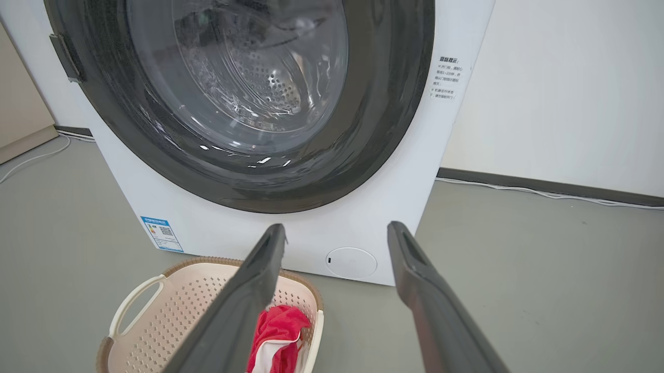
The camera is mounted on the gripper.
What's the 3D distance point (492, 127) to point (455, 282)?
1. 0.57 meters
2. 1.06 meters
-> 1
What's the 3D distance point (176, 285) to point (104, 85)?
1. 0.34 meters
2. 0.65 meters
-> 1
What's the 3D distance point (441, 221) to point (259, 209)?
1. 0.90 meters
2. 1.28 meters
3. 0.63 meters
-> 3
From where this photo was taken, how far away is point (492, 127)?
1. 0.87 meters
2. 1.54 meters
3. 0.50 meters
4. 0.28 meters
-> 1
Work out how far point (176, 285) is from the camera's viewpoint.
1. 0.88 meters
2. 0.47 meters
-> 2
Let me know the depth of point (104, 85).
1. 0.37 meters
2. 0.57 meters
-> 1
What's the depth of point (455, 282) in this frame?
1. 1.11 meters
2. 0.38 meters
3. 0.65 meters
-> 3
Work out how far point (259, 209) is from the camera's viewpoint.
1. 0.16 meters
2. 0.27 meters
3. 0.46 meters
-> 3
